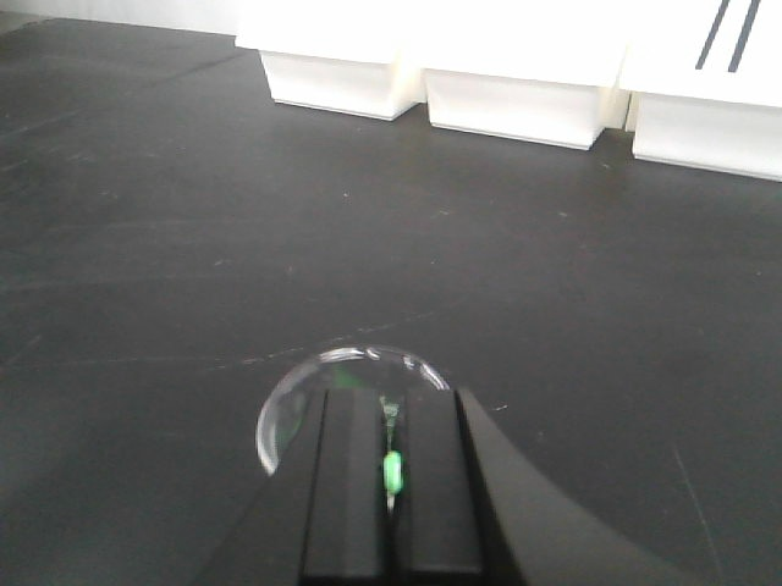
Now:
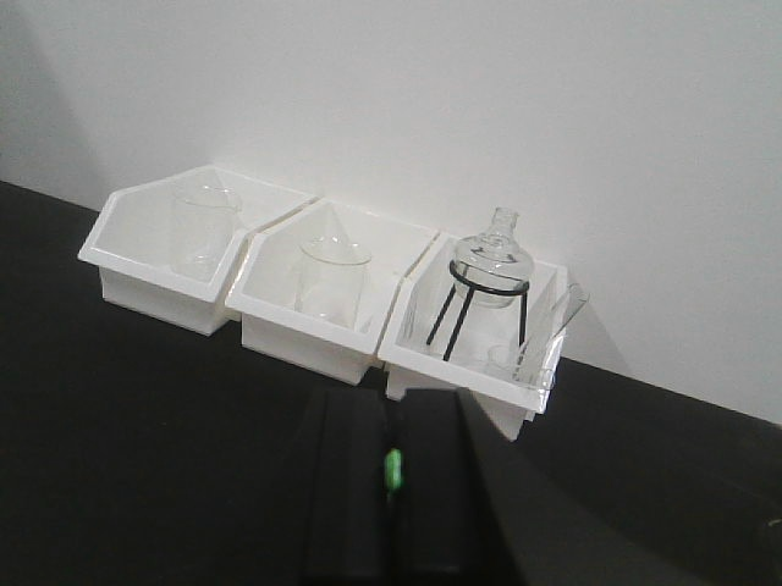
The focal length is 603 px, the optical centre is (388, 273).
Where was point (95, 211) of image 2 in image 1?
hidden
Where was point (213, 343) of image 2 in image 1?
[397, 126]
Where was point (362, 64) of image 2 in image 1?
out of view
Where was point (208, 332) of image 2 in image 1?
[390, 115]
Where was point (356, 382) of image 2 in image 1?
[588, 145]
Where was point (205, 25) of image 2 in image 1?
out of view
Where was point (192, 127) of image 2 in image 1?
out of view
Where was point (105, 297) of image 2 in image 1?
[275, 97]
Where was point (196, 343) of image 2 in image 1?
[377, 128]
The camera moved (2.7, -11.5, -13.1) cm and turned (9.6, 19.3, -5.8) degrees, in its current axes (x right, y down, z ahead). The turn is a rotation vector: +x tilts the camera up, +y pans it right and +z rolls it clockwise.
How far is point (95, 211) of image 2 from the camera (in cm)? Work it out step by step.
In image 1: hidden, so can't triangulate
Estimated depth ≈ 86.3 cm
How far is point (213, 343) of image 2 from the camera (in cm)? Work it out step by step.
In image 1: (397, 126)
Lens distortion: small
With the camera's turn undone = (397, 126) rotated by (-9.6, -19.3, 5.8) degrees = (200, 217)
Parallax in y = 217 − 343 = -126 px
Pixels from centre = 217 − 273 = -56 px
Depth = (focal length × move down − pixels from centre × move ahead) / parallax = (603 × (-11.5) − (-56) × (-13.1)) / (-126) = (-6934.5 − 733.6) / (-126) = -7668.1 / (-126) = 60.9 cm
